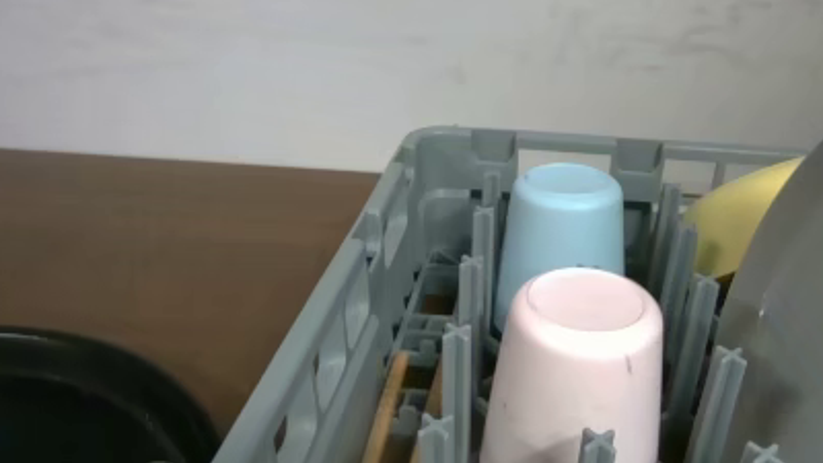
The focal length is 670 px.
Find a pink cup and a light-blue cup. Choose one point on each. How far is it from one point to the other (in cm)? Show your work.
Pink cup: pixel (579, 369), depth ≈ 23.0 cm
Light-blue cup: pixel (564, 206), depth ≈ 32.6 cm
Difference across the image ≈ 6.3 cm
Depth difference = 32.6 - 23.0 = 9.6 cm
Straight-line distance = sqrt(difference across the image^2 + depth difference^2) = sqrt(6.3^2 + 9.6^2) = 11.5 cm
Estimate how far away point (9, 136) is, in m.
0.642
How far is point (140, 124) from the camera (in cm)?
62.6
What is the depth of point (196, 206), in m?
0.555
